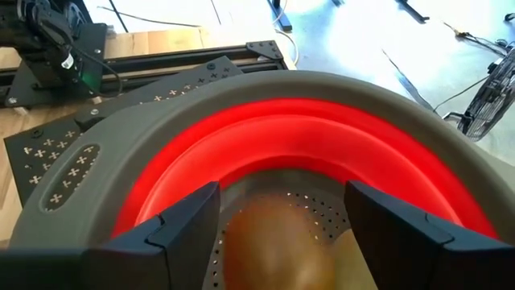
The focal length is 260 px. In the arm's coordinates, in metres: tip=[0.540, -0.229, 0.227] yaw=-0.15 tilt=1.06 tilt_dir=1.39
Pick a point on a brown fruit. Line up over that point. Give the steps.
Brown fruit: pixel (278, 258)
Where the gripper would land: (281, 217)
Gap right in the picture ≈ -0.002 m
Gap up in the picture ≈ -0.021 m
Picture right, in the arm's axes = (cos(yaw), sin(yaw)) = (cos(-0.15), sin(-0.15)) = (0.989, -0.149)
Picture up, in the arm's axes = (-sin(yaw), cos(yaw)) = (0.149, 0.989)
Move = gap right × picture right + gap up × picture up = -0.002 × (0.989, -0.149) + (-0.021) × (0.149, 0.989) = (-0.005, -0.020) m
Goal = tip + move = (0.540, -0.229) + (-0.005, -0.020) = (0.535, -0.249) m
Length of the move = √((-0.005)² + (-0.020)²) = 0.021 m
Already lined up (within 0.02 m)? 0.021 ≥ 0.02, so no
